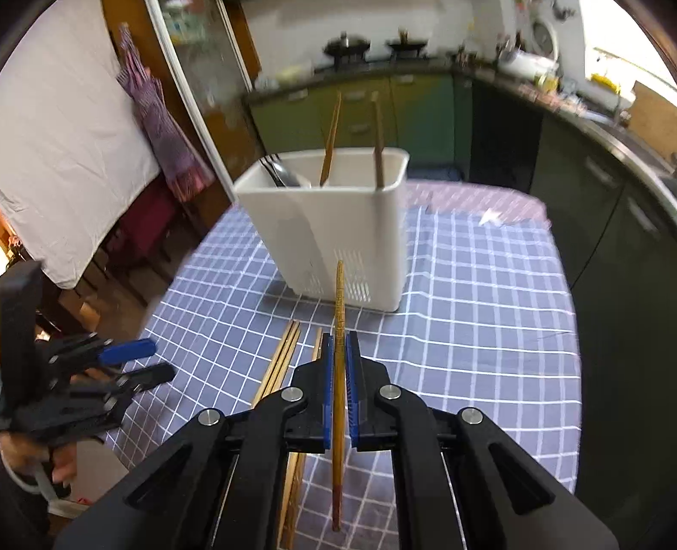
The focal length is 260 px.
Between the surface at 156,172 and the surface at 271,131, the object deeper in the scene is the surface at 271,131.
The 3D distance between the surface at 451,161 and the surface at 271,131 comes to 125 cm.
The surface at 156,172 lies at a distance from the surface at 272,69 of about 127 cm.
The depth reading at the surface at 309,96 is 131 cm.
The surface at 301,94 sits 130 cm from the camera.
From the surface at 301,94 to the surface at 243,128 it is 40 cm.
